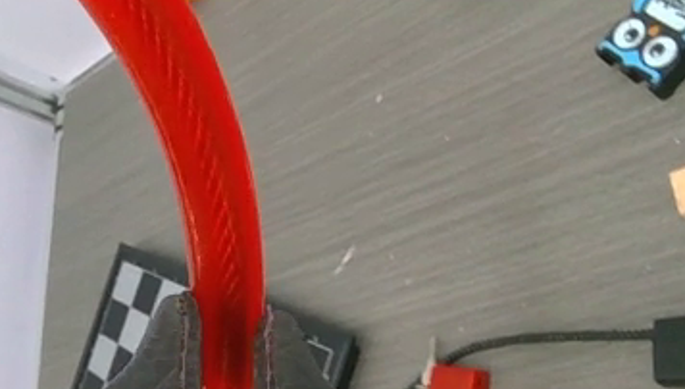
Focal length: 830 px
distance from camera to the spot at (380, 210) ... 23.5 inches.
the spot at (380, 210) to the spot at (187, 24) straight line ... 19.3 inches.
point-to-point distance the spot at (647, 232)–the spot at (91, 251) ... 22.3 inches.
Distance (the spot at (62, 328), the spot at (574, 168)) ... 22.1 inches.
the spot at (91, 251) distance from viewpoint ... 33.1 inches.
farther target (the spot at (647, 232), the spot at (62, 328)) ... The spot at (62, 328).
